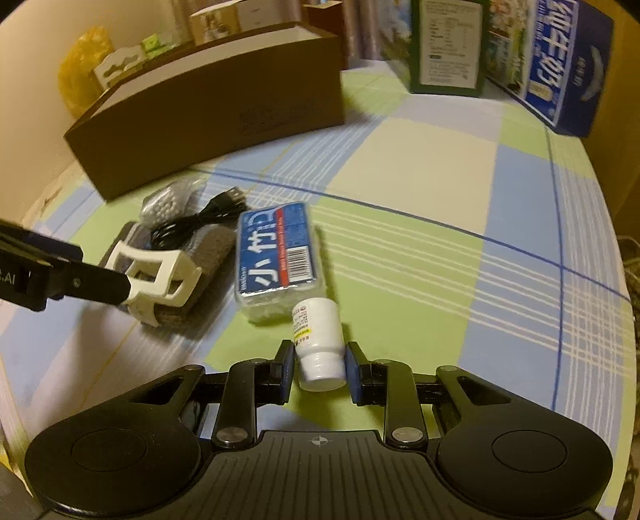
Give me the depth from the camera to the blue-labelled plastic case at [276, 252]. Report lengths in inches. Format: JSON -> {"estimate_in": 7.4}
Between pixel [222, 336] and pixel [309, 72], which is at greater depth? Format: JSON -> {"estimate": "pixel [309, 72]"}
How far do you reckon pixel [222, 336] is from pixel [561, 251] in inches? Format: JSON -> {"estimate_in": 10.9}
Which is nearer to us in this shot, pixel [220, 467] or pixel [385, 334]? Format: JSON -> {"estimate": "pixel [220, 467]"}
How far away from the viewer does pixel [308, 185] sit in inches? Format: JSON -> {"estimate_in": 10.6}
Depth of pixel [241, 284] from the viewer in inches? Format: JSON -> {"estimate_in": 7.0}
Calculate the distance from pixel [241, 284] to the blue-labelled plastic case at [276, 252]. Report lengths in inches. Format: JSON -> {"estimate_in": 1.2}
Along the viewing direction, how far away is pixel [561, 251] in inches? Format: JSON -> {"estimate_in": 7.6}
